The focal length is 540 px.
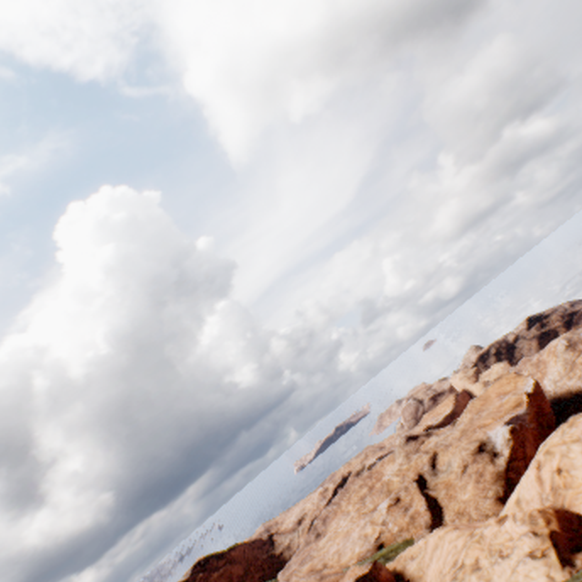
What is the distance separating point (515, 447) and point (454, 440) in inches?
570

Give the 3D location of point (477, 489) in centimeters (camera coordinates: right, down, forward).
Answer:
(1642, 1764, 4644)

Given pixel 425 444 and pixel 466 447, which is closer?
pixel 466 447

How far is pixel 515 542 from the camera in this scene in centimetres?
2676

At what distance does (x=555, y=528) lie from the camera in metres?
25.8

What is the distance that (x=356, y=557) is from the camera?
50.7 metres

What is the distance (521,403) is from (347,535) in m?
23.5

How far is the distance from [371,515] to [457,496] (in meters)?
12.4

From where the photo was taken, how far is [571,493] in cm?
3088

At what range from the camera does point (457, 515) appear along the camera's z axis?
47280mm

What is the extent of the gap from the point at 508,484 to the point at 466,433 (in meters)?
16.3

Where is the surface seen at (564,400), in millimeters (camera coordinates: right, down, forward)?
(36371, 14866, 71031)

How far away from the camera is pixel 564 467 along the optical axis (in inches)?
1272

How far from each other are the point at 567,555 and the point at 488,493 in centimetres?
2189

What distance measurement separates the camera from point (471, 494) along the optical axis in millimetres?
46910

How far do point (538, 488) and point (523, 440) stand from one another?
15.6 metres

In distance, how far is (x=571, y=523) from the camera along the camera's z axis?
1038 inches

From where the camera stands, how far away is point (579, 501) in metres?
30.0

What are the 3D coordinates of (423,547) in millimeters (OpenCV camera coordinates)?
(9780, 18970, 38672)
